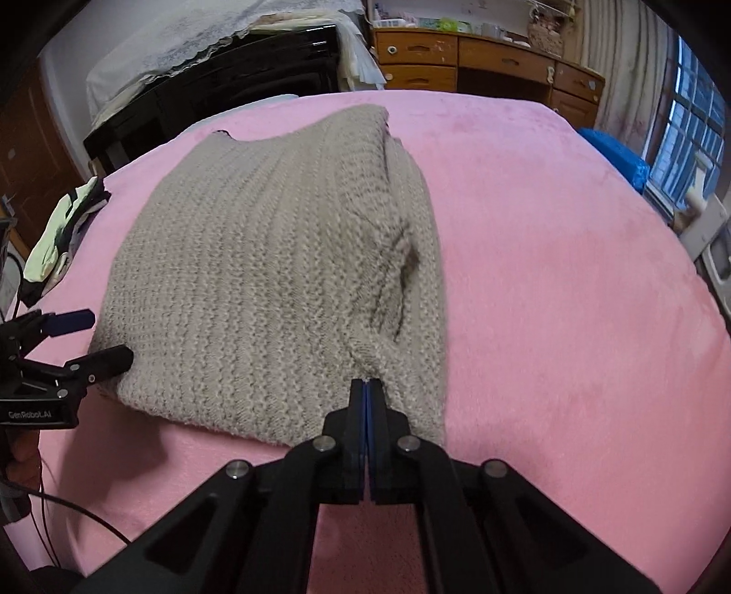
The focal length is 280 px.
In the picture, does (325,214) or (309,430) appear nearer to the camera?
(309,430)

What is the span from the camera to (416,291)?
154 millimetres

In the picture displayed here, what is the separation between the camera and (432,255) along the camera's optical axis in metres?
0.167

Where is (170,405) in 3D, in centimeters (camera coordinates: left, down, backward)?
(11.0, 5.0, -12.3)

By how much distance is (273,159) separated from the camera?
205 millimetres

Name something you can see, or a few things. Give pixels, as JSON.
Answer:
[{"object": "wooden dresser", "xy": [479, 64]}]

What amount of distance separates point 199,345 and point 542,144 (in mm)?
508

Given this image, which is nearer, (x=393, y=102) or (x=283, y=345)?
(x=283, y=345)

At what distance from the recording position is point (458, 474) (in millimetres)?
67

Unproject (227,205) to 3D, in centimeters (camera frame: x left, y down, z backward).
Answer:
(9.9, -7.8, -17.2)

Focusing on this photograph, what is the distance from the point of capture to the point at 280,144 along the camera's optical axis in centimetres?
22.7

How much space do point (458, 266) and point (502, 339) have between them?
0.062 meters

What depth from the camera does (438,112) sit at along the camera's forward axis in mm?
380

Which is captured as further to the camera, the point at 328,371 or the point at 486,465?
the point at 328,371

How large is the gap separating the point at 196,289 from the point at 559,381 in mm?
229

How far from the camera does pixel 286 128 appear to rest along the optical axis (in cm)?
37.1

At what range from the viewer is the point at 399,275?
14.0cm

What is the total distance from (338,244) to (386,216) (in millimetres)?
29
